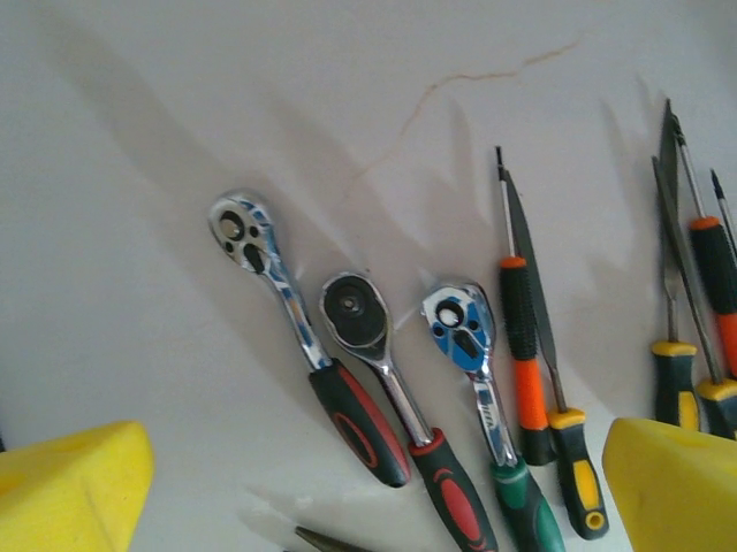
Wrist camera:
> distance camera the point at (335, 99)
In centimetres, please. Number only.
20.0
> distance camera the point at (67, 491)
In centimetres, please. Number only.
7.1
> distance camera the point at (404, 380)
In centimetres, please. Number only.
20.8
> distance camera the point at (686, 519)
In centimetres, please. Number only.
7.1
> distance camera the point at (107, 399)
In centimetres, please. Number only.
20.0
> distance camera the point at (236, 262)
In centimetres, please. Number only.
19.0
